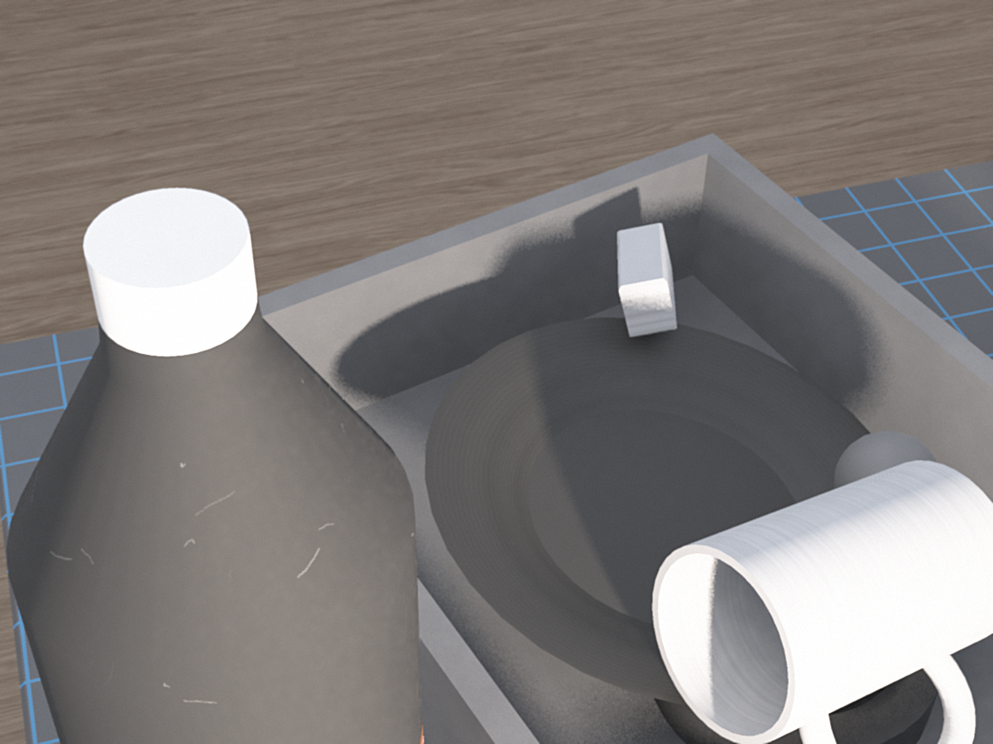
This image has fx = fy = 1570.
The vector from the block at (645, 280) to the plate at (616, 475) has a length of 8 centimeters.
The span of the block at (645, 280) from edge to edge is 2 centimeters.
